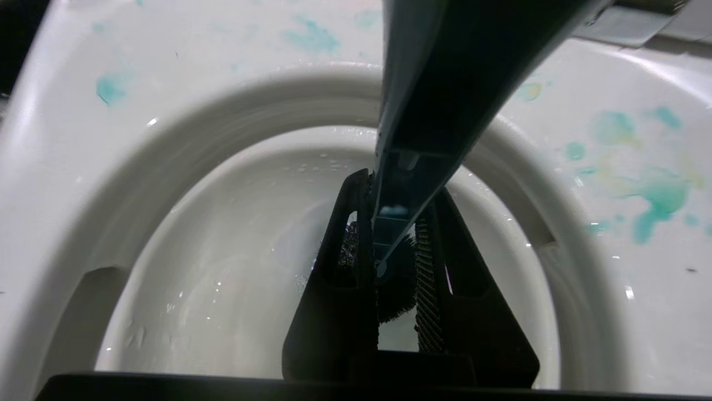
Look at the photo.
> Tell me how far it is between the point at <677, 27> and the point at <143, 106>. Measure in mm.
My estimate is 262 millimetres.
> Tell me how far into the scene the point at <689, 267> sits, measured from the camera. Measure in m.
Its depth is about 0.147 metres.
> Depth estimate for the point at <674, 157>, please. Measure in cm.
Around 15.9 centimetres.
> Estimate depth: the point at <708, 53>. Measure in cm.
Roughly 16.9 centimetres from the viewpoint.
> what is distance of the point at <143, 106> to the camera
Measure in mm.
Maybe 182 millimetres.
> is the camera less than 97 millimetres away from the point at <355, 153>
no
